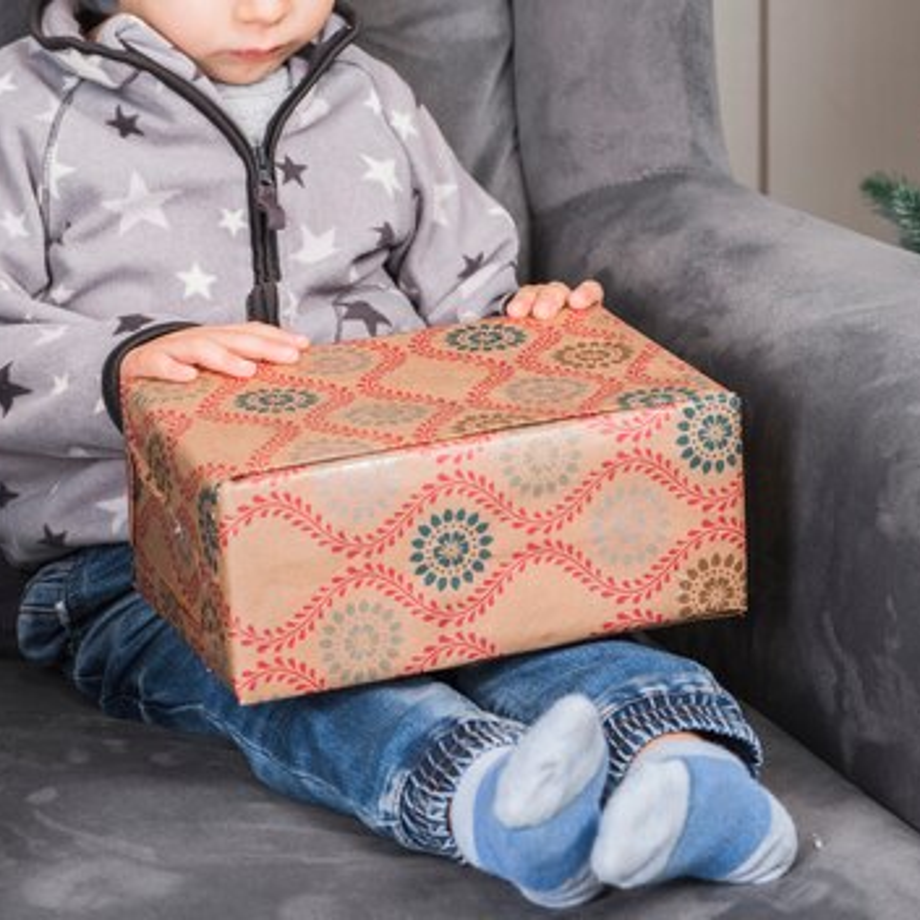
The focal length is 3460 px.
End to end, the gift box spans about 1.0 feet.
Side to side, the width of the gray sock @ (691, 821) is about 0.2 feet.
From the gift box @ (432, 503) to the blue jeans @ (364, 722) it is 0.4 feet.
